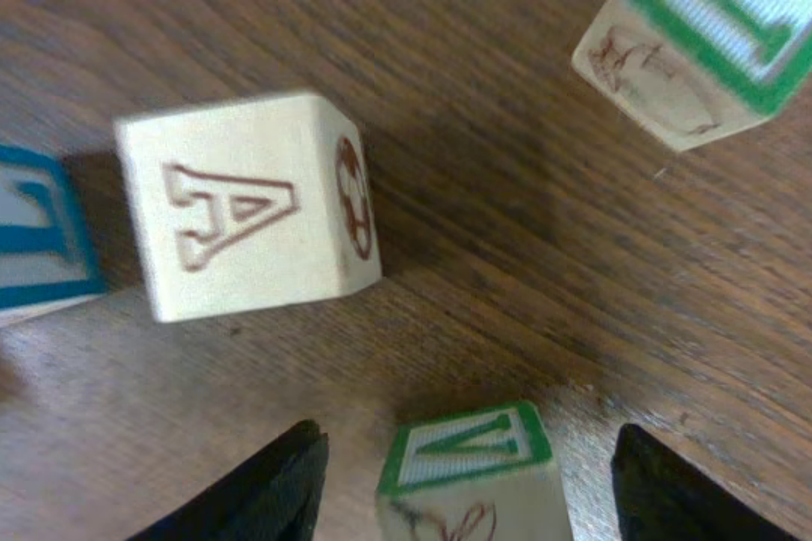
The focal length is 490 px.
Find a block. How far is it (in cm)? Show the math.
Location: (248, 188)
Opposite edges: (233, 103), (265, 306)
Size in the image = √((265 - 233)² + (306 - 103)²) = 206 px
True size ≈ 3.0 cm
Depth = focal length × true size / size in the image = 490 × 3.0 / 206 = 7.1 cm
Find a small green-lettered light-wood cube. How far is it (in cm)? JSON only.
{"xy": [699, 62], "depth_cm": 7.0}
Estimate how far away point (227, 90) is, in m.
0.100
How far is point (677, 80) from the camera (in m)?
0.077
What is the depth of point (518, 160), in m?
0.101
